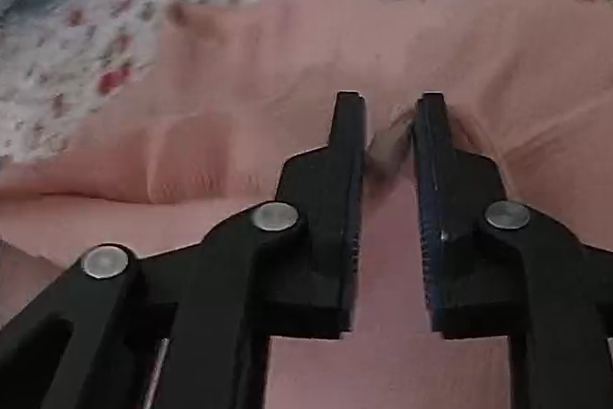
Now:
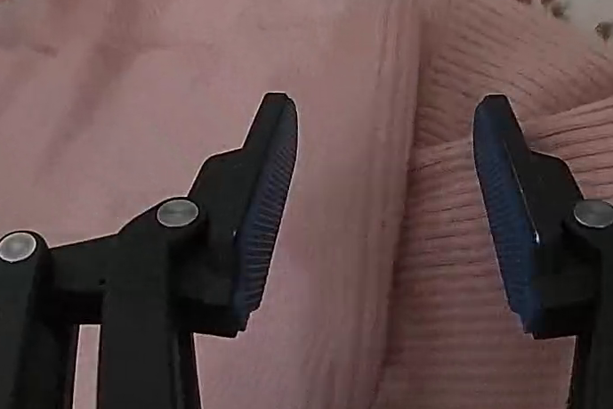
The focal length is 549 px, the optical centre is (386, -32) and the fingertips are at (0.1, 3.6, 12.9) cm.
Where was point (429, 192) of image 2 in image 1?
[525, 172]
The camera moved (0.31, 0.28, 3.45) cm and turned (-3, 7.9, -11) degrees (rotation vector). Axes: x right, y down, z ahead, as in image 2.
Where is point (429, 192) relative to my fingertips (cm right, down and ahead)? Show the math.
Match in image 1: (525, 172)
Lens distortion: too large to triangulate
Depth by eye ≈ 13.2 cm
Right of the camera ≈ 1.1 cm
Down from the camera ≈ 5.8 cm
From the fingertips = (right, down, depth) - fingertips = (1.1, 5.8, 13.2) - (0.1, 3.6, 12.9) = (1.0, 2.2, 0.3) cm
Between the fingers? no
